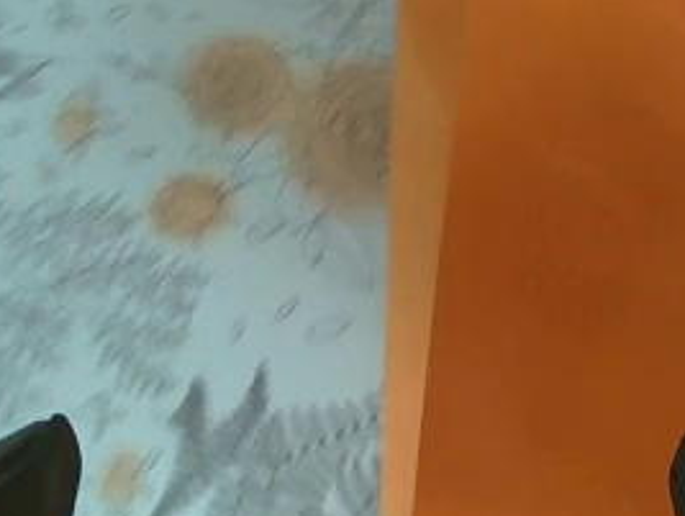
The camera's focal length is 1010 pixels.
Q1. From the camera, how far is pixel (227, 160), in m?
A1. Approximately 0.300m.

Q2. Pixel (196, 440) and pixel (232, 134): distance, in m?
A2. Approximately 0.090m.

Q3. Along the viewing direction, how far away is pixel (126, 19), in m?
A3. Approximately 0.313m.

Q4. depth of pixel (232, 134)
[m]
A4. Approximately 0.301m.

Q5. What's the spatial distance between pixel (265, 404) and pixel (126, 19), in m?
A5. Approximately 0.125m.

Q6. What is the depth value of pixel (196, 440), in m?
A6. Approximately 0.288m.

